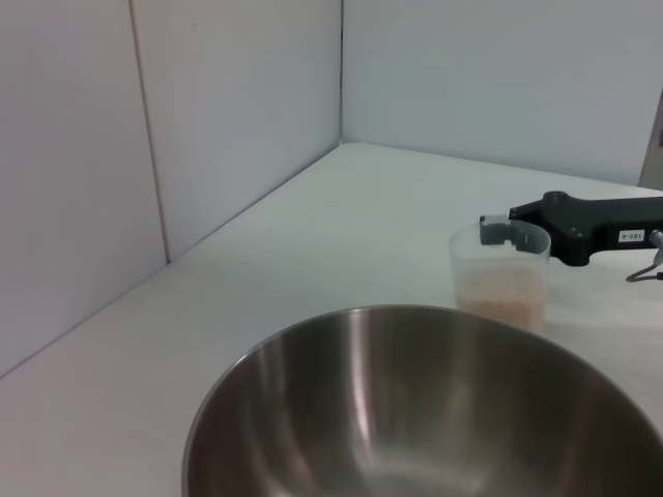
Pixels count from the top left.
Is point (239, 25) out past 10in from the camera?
Yes
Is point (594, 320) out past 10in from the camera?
Yes
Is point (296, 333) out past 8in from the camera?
Yes
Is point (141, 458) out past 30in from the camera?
No
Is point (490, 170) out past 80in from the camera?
No
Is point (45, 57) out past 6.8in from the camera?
Yes
